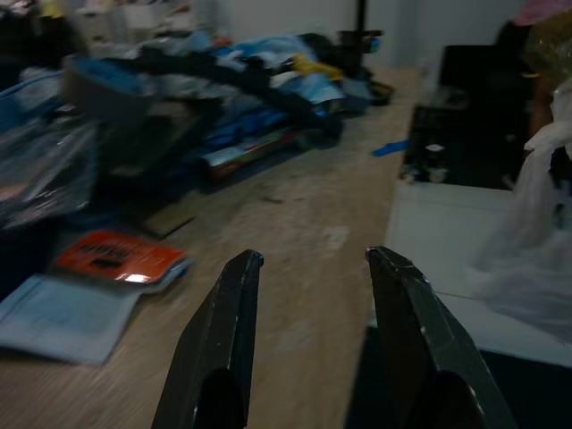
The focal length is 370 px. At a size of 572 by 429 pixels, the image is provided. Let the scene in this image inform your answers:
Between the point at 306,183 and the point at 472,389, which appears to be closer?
the point at 472,389

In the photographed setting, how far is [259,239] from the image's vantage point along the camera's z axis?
0.972 feet

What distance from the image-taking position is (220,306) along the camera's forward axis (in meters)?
0.077

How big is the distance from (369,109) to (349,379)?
44.7 cm

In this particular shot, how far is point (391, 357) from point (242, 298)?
0.038m

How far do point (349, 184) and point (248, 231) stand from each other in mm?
121

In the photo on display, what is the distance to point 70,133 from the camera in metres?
0.299

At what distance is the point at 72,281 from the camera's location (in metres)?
0.252

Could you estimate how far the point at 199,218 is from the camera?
32.2cm

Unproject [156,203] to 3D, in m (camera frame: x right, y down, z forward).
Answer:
(-0.125, -0.008, 0.345)

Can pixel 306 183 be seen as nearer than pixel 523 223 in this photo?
Yes

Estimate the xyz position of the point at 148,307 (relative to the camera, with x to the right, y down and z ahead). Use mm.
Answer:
(-91, 62, 237)

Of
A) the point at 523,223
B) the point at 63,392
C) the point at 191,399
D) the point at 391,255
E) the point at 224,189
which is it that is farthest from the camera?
the point at 523,223

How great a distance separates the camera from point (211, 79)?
39.2cm

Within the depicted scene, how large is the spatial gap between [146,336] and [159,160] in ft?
0.512

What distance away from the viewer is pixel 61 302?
0.778 feet

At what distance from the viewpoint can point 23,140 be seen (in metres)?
0.309

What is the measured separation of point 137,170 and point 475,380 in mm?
302

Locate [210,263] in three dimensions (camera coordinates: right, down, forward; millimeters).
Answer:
(-58, 38, 272)

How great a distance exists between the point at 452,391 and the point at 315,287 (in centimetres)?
18.5

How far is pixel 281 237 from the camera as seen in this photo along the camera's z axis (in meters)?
0.296

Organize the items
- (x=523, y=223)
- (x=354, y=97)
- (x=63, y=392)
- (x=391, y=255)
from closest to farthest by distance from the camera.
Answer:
(x=391, y=255) → (x=63, y=392) → (x=354, y=97) → (x=523, y=223)

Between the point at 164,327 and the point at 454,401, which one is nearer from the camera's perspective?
the point at 454,401
